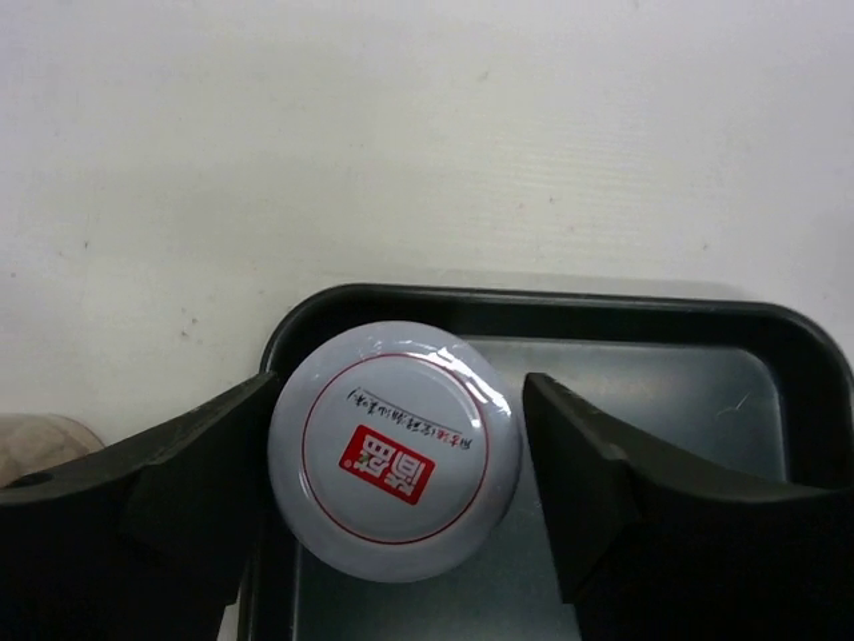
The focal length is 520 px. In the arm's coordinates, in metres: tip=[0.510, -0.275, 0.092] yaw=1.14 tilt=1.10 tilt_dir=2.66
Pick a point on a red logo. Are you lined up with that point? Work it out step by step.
Red logo: pixel (396, 448)
Spot straight below the gripper: (400, 385)
Offset right in the picture ≈ -0.002 m
Offset up in the picture ≈ -0.017 m
Picture right, in the arm's axes = (cos(yaw), sin(yaw)) = (cos(1.14), sin(1.14)) = (0.418, 0.909)
Picture up, in the arm's axes = (-sin(yaw), cos(yaw)) = (-0.909, 0.418)
Move = offset right × picture right + offset up × picture up = -0.002 × (0.418, 0.909) + (-0.017) × (-0.909, 0.418) = (0.015, -0.009) m
New position = tip + move = (0.510, -0.275) + (0.015, -0.009) = (0.525, -0.284) m
Distance to move = √(0.015² + (-0.009)²) = 0.017 m
Lined up (within 0.02 m)? 0.017 < 0.02, so yes
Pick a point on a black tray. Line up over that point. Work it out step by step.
Black tray: pixel (667, 387)
Spot straight below the gripper: (400, 385)
Offset right in the picture ≈ 0.124 m
Offset up in the picture ≈ 0.008 m
Picture right, in the arm's axes = (cos(yaw), sin(yaw)) = (cos(1.14), sin(1.14)) = (0.418, 0.909)
Picture up, in the arm's axes = (-sin(yaw), cos(yaw)) = (-0.909, 0.418)
Move = offset right × picture right + offset up × picture up = 0.124 × (0.418, 0.909) + 0.008 × (-0.909, 0.418) = (0.045, 0.116) m
New position = tip + move = (0.510, -0.275) + (0.045, 0.116) = (0.555, -0.159) m
Distance to move = √(0.045² + 0.116²) = 0.124 m
Already lined up (within 0.02 m)? 0.124 ≥ 0.02, so no
